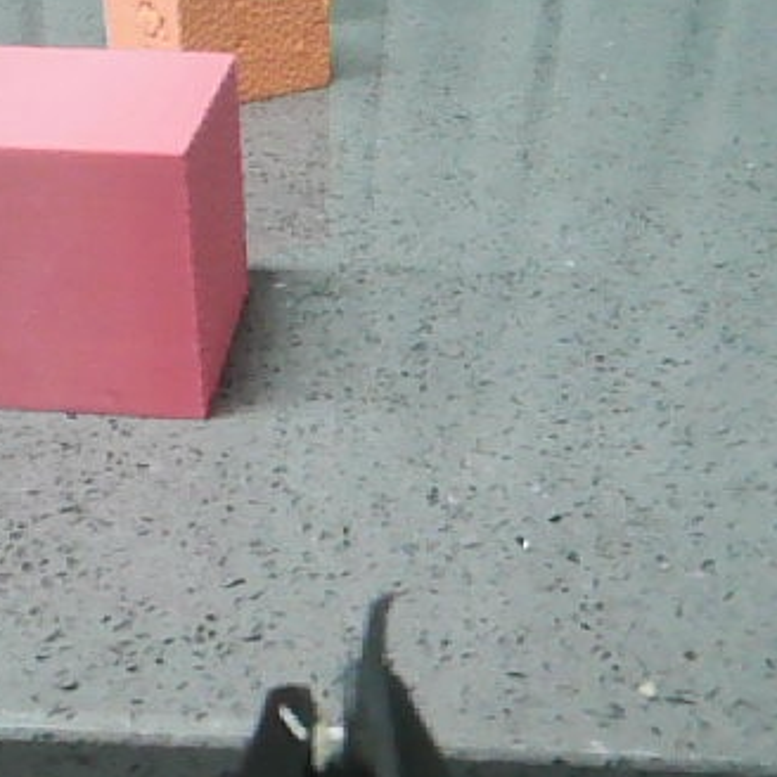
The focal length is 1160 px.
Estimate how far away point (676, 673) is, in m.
0.189
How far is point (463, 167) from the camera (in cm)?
36.5
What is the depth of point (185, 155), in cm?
21.9
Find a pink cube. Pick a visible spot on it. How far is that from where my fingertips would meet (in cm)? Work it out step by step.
Where the fingertips would meet: at (346, 773), depth ≈ 11.7 cm
Pink cube: at (69, 228), depth ≈ 22.8 cm
Ahead = object depth − fingertip depth = 22.8 − 11.7 = 11.1 cm
Right of the fingertips ≈ -5.1 cm
Down from the fingertips ≈ -7.6 cm
Distance = √(ahead² + right² + down²) = √(11.1² + (-5.1)² + (-7.6)²) = 14.4 cm
